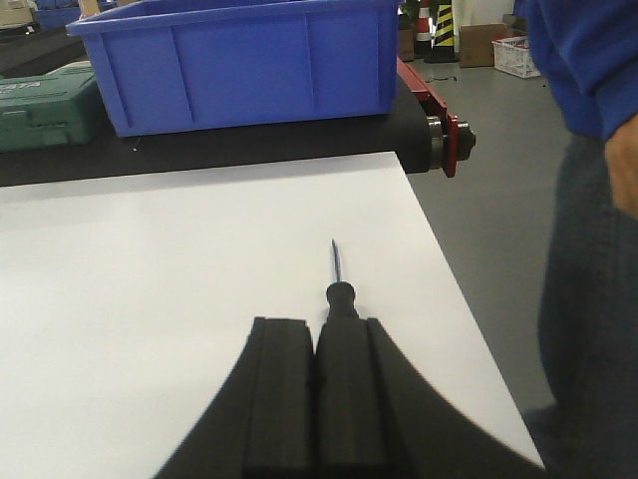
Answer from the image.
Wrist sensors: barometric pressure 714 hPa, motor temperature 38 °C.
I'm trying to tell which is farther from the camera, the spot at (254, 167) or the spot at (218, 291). Of the spot at (254, 167) and the spot at (218, 291), the camera is farther from the spot at (254, 167).
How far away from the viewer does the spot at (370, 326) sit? The camera is separated from the spot at (370, 326) by 0.106 meters.
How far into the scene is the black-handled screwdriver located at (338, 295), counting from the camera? The black-handled screwdriver located at (338, 295) lies at roughly 0.414 meters from the camera.
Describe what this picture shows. A dark gripper reaches over a white tabletop toward a small screwdriver-like tool, with a blue bin and a green case behind it and a person in blue standing to the right.
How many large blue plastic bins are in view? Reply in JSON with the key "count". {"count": 1}
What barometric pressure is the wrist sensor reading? The barometric pressure reading is 714 hPa.
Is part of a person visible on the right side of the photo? Yes, part of a person is visible on the right.
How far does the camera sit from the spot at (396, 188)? The camera sees the spot at (396, 188) at a depth of 0.638 meters.
